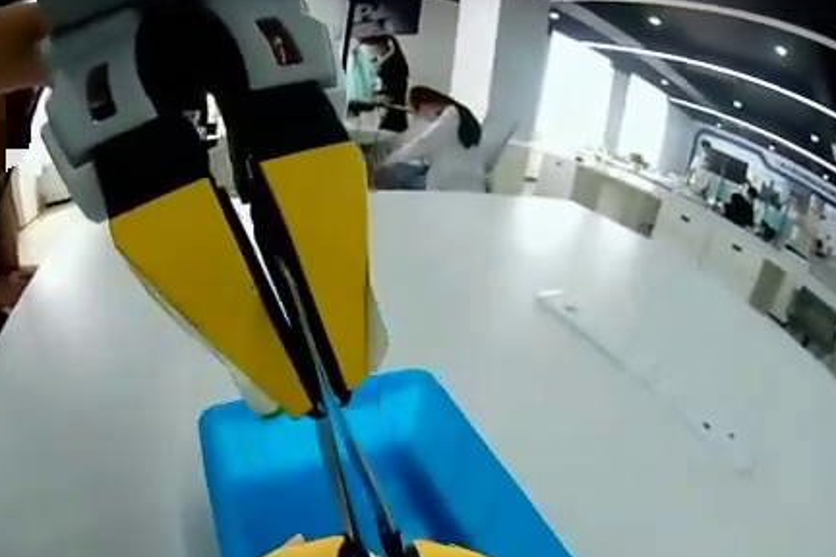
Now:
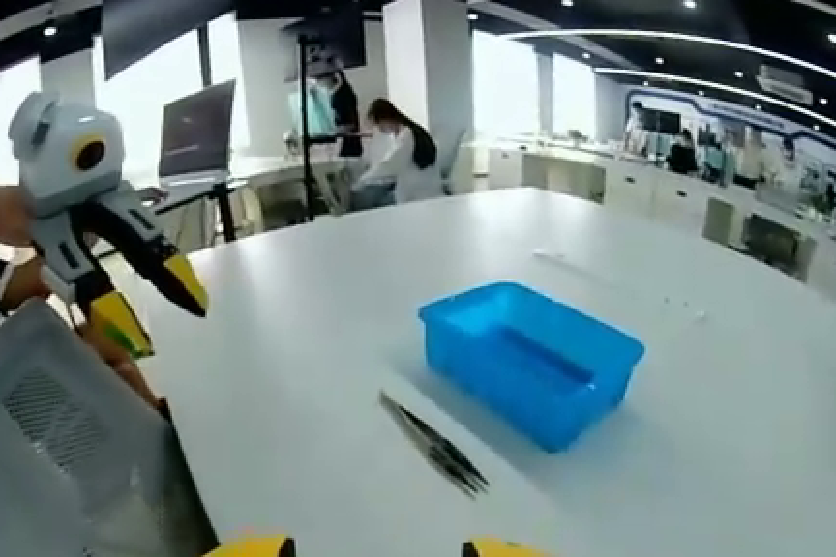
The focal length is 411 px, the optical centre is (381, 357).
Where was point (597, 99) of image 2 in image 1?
[666, 129]
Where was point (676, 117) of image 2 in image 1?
[743, 165]
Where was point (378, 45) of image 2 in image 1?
[444, 22]
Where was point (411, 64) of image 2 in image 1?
[480, 50]
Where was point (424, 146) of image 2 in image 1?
[469, 130]
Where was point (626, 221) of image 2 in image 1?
[673, 268]
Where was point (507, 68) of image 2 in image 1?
[581, 77]
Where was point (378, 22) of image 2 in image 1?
[451, 0]
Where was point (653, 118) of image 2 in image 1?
[719, 162]
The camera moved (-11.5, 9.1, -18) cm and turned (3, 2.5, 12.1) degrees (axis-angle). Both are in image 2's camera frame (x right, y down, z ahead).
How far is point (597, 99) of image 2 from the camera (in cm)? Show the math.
Same point in image 1: (666, 129)
Lens distortion: too large to triangulate
Depth by eye ~ 450.1 cm
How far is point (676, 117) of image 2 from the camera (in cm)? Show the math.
Same point in image 1: (743, 165)
Lens distortion: too large to triangulate
Depth by eye ~ 333.2 cm
